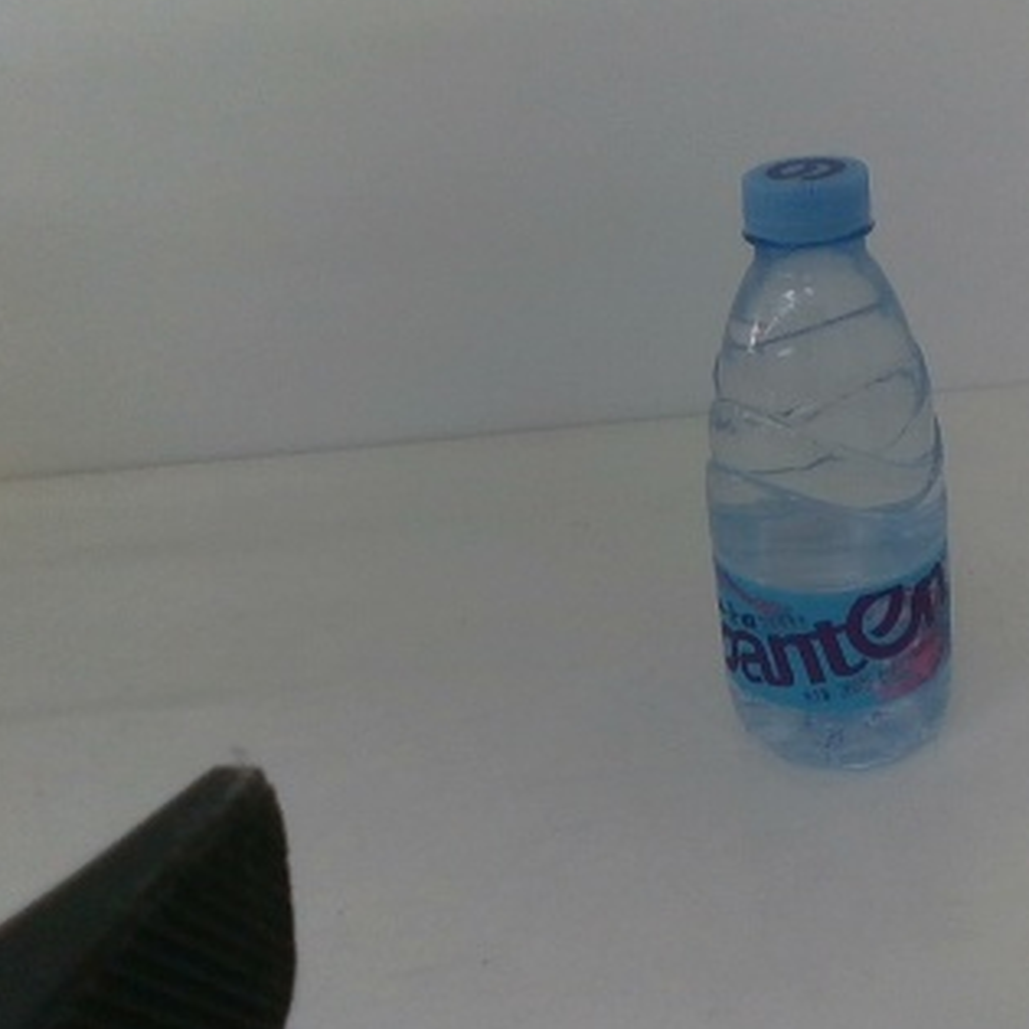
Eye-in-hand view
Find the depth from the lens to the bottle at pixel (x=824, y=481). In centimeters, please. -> 37.1 cm
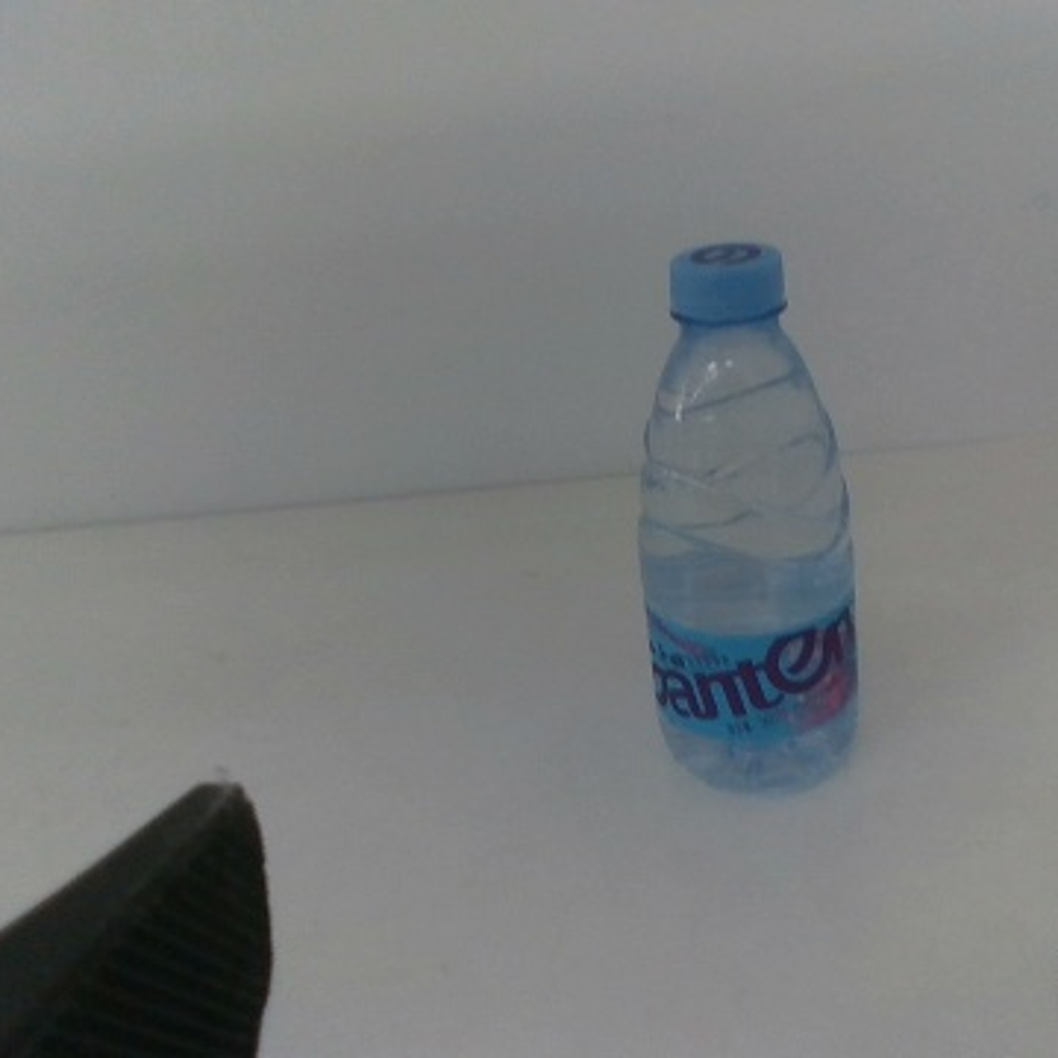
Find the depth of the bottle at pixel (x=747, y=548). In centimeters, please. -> 37.3 cm
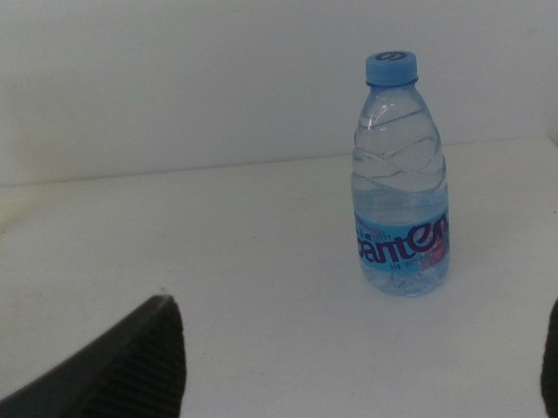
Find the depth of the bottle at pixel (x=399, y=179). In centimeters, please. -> 37.1 cm
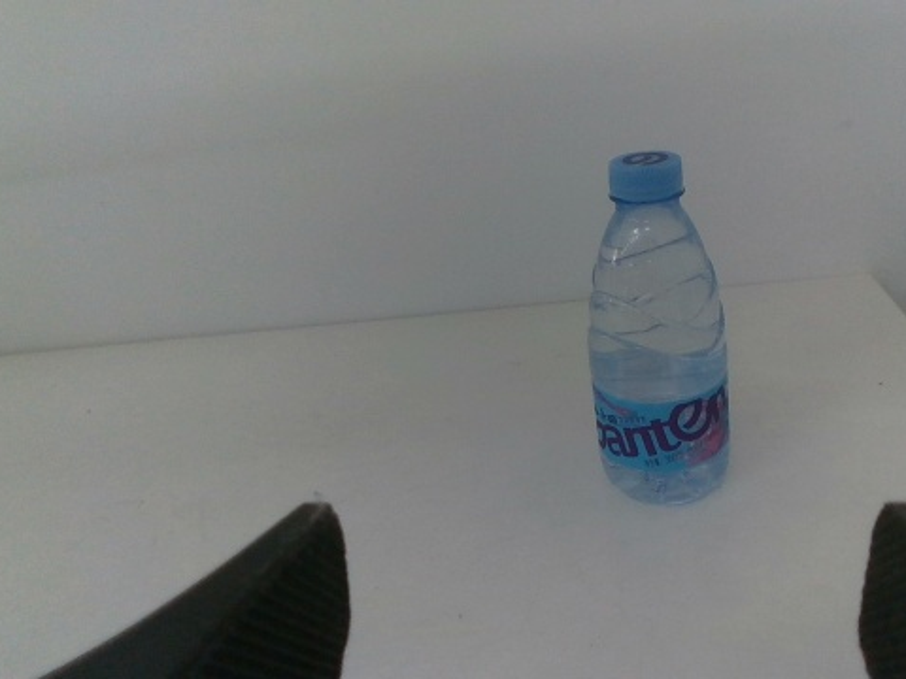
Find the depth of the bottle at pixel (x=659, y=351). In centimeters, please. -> 37.3 cm
